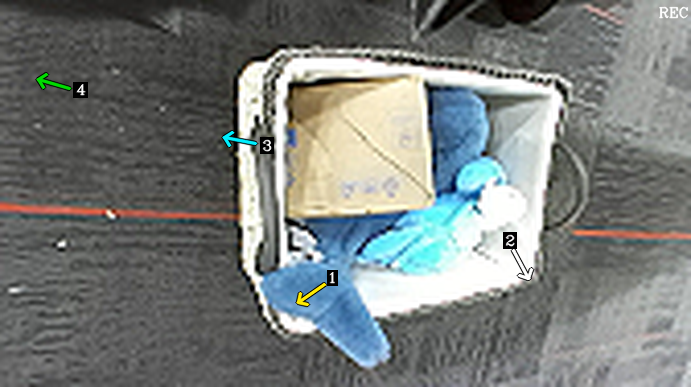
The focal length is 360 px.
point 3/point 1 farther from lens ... point 3
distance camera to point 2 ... 0.517 metres
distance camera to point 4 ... 0.377 metres
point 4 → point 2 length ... 0.647 metres
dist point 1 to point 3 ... 0.247 metres
